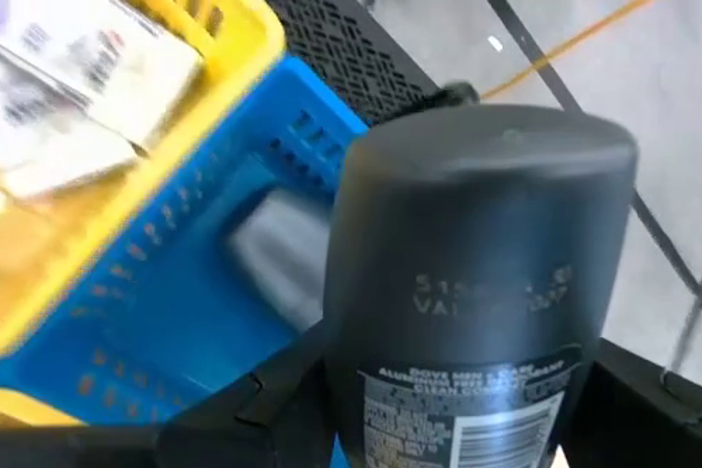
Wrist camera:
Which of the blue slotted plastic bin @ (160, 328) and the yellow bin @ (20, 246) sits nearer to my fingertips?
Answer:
The blue slotted plastic bin
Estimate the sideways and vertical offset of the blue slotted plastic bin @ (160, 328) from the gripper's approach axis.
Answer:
Left by 0.096 m and down by 0.027 m
